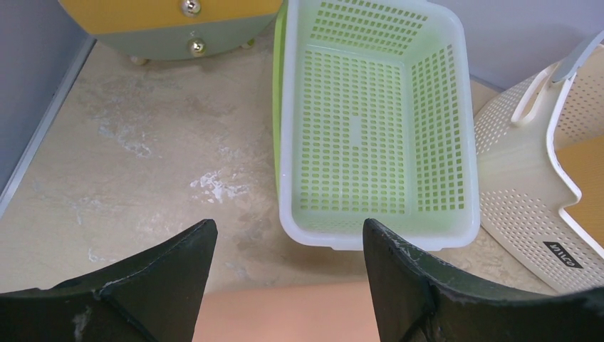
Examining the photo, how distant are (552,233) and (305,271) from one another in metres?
0.340

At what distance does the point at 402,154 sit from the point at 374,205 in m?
0.099

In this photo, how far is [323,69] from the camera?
49.1 cm

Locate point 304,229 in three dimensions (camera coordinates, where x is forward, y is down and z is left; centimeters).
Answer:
(34.5, 6.1, 0.2)

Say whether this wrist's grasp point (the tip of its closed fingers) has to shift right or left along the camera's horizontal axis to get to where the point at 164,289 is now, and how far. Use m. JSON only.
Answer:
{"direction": "left", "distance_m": 0.033}

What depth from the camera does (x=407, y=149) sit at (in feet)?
1.642

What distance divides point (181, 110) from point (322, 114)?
20.6 cm

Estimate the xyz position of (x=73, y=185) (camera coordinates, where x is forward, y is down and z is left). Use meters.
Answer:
(0.381, 0.014, 0.293)

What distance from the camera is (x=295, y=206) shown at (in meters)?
0.440

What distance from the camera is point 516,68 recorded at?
22.27 inches

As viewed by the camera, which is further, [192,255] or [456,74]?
[456,74]

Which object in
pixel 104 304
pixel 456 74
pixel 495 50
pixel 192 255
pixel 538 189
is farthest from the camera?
pixel 495 50

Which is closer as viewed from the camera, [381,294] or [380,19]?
[381,294]

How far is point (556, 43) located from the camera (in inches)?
19.49

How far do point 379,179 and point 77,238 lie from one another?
0.417 m

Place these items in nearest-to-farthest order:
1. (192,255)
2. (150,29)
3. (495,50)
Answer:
(192,255)
(150,29)
(495,50)

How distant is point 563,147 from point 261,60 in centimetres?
56.8

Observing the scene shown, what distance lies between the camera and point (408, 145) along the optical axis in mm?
501

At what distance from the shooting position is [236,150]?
44.1 centimetres

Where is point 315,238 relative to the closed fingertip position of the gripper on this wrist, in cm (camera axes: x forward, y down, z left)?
(18.8, 4.6, -1.8)

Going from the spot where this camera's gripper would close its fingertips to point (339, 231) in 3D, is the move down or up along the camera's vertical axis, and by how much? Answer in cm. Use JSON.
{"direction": "down", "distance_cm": 4.5}

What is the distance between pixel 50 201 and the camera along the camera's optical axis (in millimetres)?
372

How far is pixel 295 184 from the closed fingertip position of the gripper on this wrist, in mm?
297

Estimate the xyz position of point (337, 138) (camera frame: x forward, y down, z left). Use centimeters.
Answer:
(47.5, -5.5, -4.9)

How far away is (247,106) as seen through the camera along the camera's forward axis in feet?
1.500

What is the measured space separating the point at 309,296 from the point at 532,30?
1.774ft

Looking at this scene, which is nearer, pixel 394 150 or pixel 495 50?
pixel 394 150
